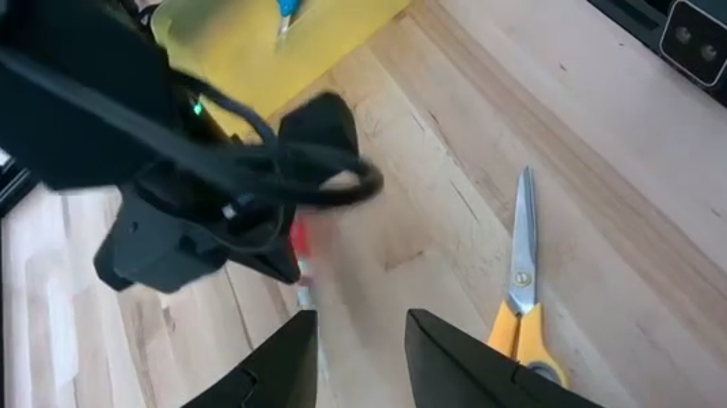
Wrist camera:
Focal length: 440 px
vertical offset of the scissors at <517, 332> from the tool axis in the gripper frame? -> Down 8.8 cm.
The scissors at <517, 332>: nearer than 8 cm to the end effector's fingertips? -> Nope.
